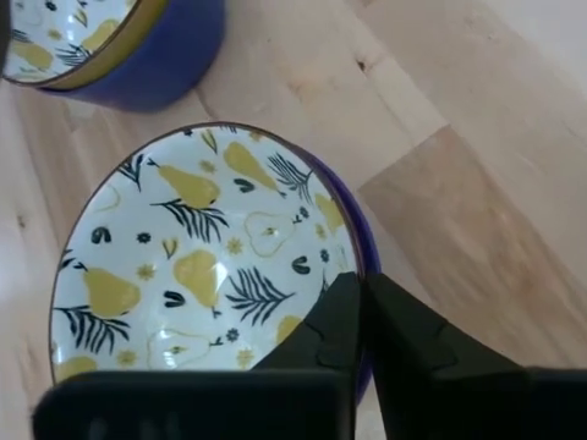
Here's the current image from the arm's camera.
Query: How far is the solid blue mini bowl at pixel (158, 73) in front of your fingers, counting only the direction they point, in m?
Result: 0.108
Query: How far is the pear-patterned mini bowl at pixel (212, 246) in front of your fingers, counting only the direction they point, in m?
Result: 0.045
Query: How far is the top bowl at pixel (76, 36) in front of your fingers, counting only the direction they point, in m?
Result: 0.157
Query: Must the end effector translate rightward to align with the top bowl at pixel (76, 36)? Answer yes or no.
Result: no
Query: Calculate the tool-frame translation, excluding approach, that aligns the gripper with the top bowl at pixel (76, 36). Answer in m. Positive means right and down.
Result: -0.159, -0.081
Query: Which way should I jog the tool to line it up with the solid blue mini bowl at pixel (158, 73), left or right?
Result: left
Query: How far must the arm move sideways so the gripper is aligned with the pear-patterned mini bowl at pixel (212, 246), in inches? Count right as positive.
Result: -2.2
